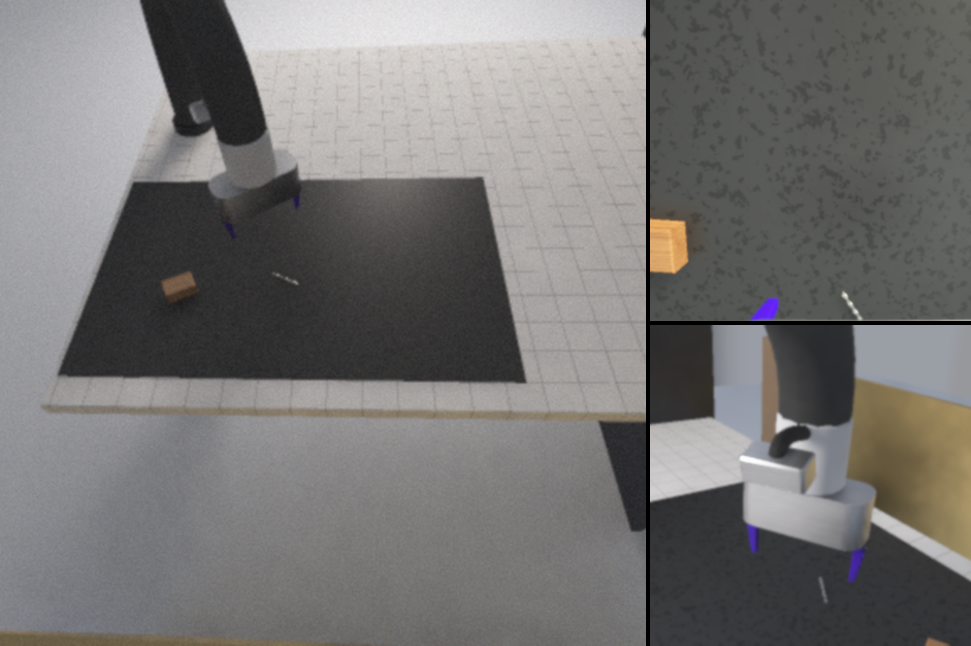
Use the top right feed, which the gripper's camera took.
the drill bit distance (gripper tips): 0.091 m
